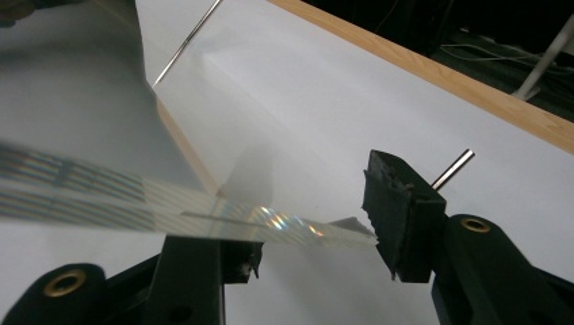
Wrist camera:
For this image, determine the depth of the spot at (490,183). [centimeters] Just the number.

23

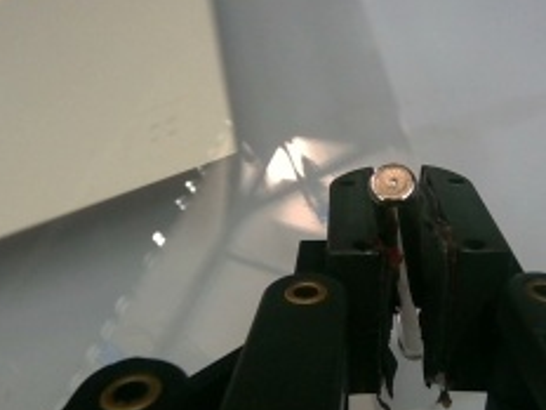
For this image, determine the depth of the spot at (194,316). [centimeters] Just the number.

18

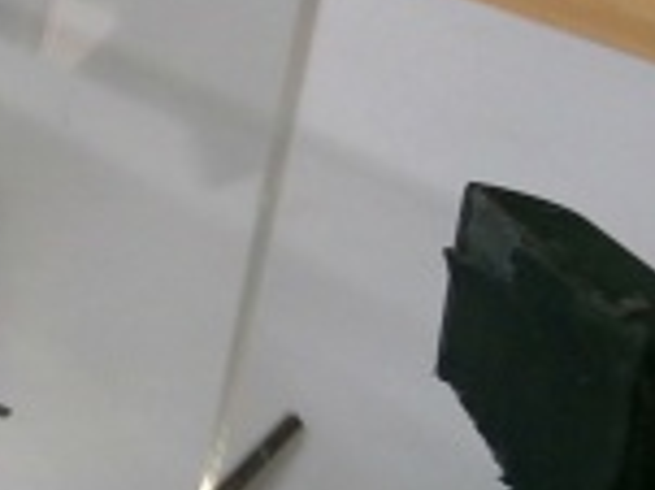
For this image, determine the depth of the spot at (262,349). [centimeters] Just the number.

24

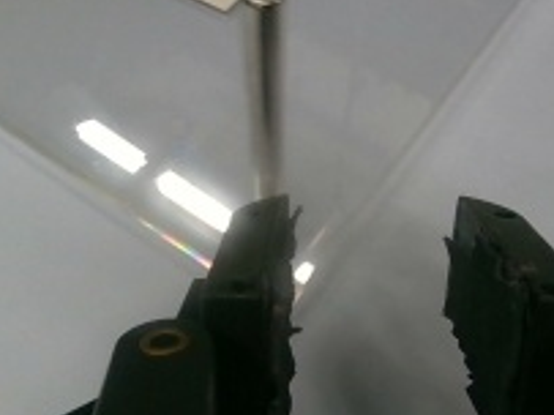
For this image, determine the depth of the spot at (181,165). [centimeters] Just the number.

16

